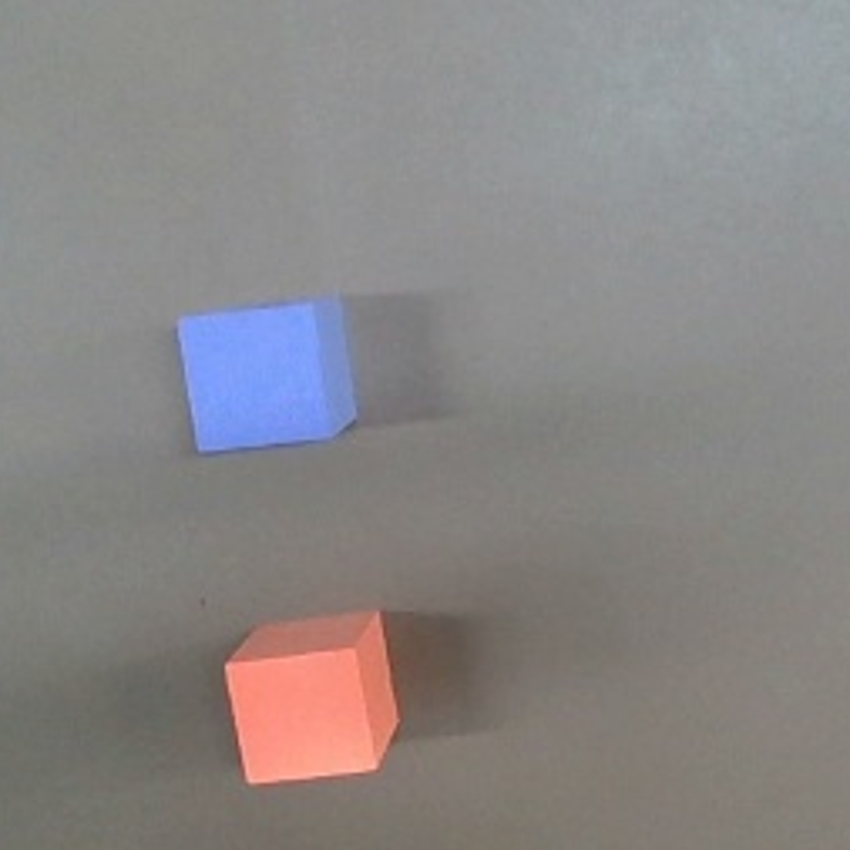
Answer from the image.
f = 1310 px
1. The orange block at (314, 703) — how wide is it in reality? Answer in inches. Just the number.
2.9
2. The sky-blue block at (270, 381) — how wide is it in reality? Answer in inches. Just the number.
2.8
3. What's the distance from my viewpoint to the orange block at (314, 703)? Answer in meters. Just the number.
0.597
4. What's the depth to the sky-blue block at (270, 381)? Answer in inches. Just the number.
22.2
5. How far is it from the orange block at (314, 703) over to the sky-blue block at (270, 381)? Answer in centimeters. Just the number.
15.0
